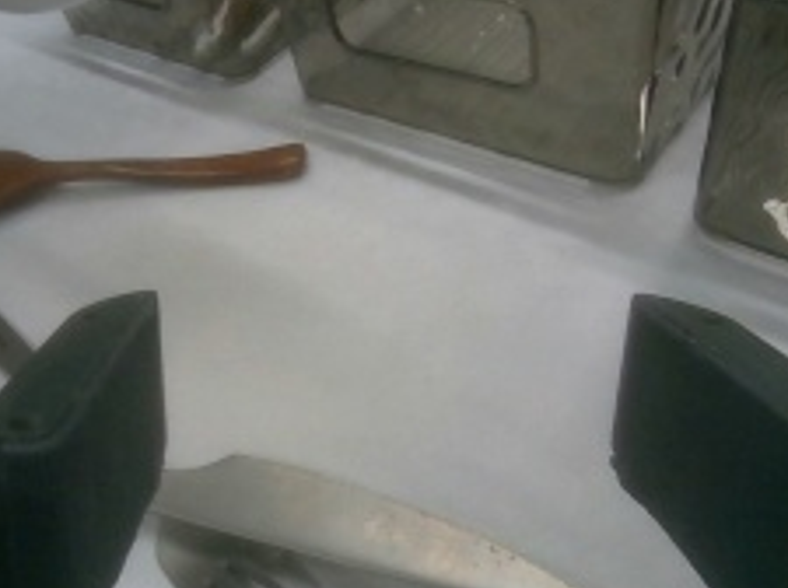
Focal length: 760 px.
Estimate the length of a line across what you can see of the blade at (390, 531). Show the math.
True size: about 1.5 cm
Endpoints: (379, 571), (398, 504)
Size in the image = sqrt((398 - 379)^2 + (571 - 504)^2) = 70 px
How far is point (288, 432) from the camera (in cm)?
21.5
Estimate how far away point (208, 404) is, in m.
0.228
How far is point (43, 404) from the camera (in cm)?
7.1
